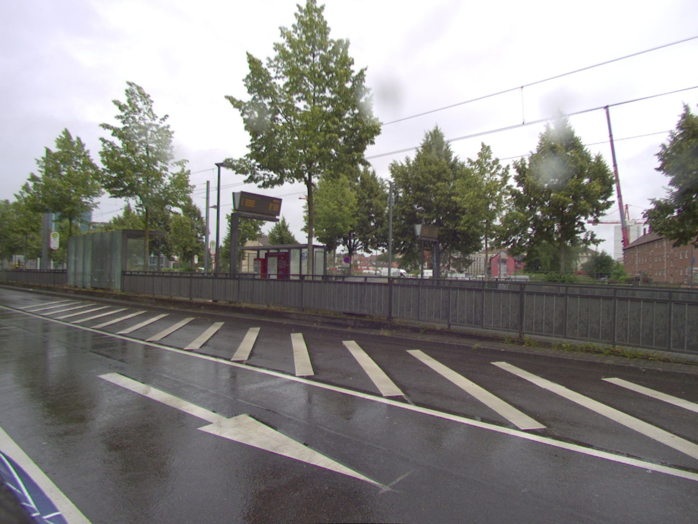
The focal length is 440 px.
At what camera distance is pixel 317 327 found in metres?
10.1

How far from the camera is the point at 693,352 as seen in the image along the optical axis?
5875mm

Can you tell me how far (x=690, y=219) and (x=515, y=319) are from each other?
24.5m

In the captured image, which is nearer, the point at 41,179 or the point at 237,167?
the point at 237,167

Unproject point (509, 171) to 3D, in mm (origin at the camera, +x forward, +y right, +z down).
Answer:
(19957, 7447, -4076)

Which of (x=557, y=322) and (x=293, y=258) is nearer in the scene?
(x=557, y=322)

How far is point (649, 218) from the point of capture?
85.0 ft

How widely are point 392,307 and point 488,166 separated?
1359cm

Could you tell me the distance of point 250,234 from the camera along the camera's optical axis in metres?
32.5

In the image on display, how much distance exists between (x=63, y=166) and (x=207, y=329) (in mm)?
19648

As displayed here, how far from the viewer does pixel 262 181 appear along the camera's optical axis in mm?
12855

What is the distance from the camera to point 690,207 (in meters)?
24.8

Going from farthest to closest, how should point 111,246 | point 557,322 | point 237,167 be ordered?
point 111,246, point 237,167, point 557,322

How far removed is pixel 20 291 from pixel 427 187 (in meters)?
27.6

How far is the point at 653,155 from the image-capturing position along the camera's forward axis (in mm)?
25727

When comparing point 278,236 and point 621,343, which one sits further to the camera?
point 278,236

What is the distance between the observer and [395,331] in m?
8.56

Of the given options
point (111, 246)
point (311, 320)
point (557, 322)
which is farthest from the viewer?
point (111, 246)

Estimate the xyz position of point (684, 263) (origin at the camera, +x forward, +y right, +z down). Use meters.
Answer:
(71.16, 56.04, 0.32)

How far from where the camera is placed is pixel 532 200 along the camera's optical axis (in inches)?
1129

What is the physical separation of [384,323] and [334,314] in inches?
70.4

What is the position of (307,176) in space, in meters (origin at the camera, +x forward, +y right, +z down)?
(11.56, -1.08, -2.20)

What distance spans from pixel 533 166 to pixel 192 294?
2493 centimetres
